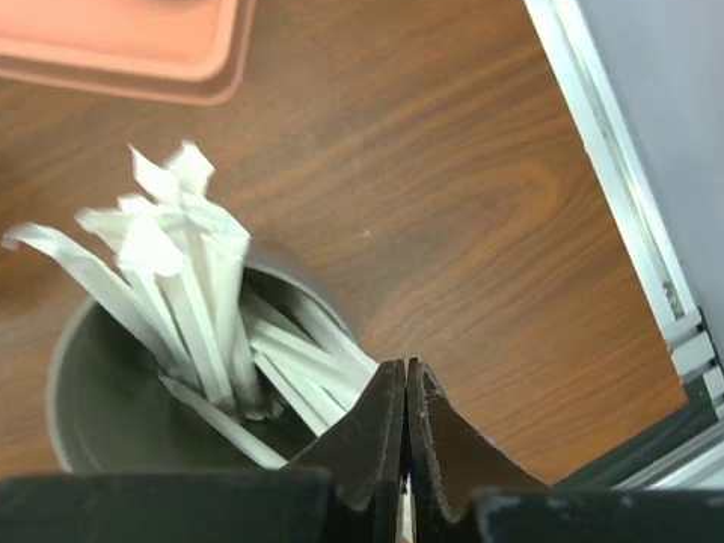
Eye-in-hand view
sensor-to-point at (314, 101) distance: 14 inches
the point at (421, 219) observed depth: 14 inches
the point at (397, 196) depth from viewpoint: 14 inches
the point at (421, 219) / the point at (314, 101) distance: 4 inches
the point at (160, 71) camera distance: 12 inches
